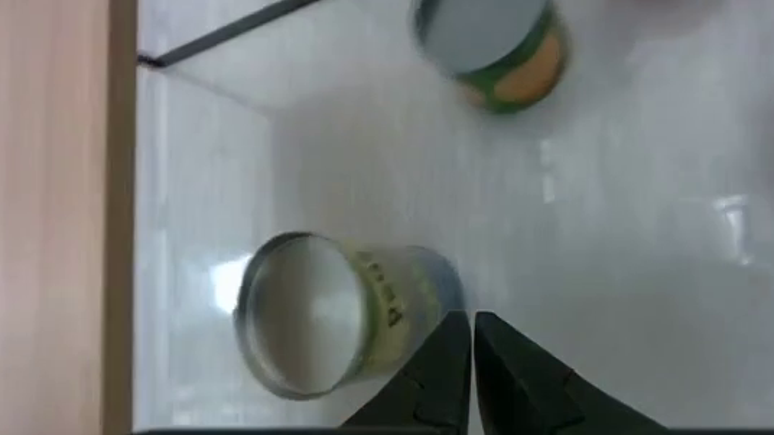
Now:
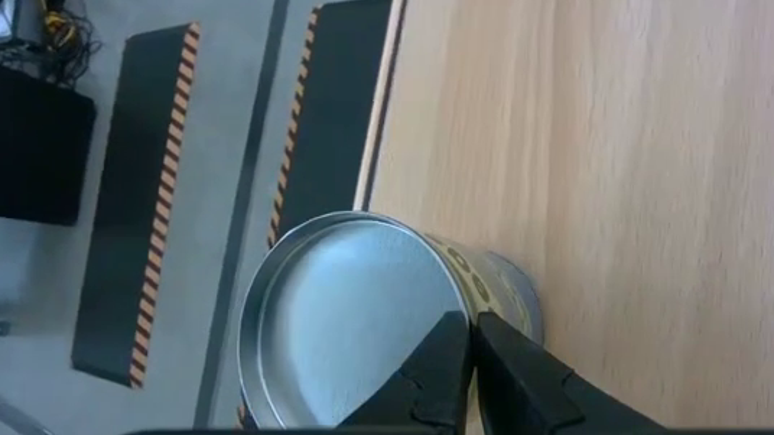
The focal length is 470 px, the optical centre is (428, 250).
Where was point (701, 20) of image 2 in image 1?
[27, 27]
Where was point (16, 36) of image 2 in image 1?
out of view
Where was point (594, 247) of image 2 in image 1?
out of view
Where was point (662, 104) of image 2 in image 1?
[14, 107]
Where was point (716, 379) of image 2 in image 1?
[45, 340]
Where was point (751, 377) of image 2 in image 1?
[59, 332]
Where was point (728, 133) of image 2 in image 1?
[42, 120]
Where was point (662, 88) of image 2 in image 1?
[13, 93]
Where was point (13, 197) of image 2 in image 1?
out of view
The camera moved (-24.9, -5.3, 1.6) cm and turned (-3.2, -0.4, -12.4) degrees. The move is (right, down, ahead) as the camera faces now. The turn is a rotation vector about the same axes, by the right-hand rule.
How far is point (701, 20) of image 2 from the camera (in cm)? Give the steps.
Same point in image 1: (27, 27)
Lens distortion: small
Without the rotation = (27, 27) rotated by (3.2, 0.4, 12.4) degrees = (81, -89)
Shift in x = 81 - 701 = -620 px
Pixels from centre = 81 - 428 = -347 px
Depth = (focal length * move right - pixels from centre * move ahead) / shift = (470 * (-24.9) - (-347) * 1.6) / (-620) = (-11703 - (-555.2)) / (-620) = -11147.8 / (-620) = 18.0 cm
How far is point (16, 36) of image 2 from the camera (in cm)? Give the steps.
Same point in image 1: out of view, so can't triangulate
Depth by eye: about 212.9 cm
